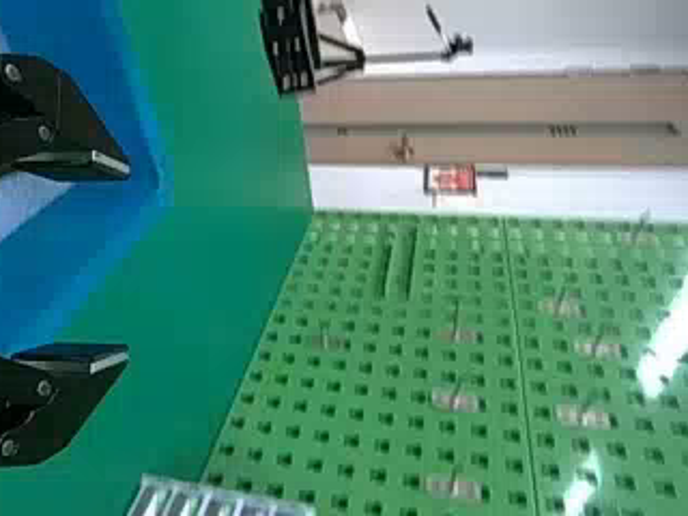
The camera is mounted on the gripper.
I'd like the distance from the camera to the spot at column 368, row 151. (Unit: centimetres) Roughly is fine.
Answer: 182 centimetres
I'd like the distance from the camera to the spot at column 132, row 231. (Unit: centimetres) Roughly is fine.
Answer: 36 centimetres
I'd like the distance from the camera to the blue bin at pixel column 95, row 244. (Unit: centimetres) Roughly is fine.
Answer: 34 centimetres
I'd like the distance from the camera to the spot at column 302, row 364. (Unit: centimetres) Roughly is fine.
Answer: 88 centimetres
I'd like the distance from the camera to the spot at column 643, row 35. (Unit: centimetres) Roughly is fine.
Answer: 234 centimetres
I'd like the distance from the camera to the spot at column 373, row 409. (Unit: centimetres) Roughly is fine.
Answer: 79 centimetres
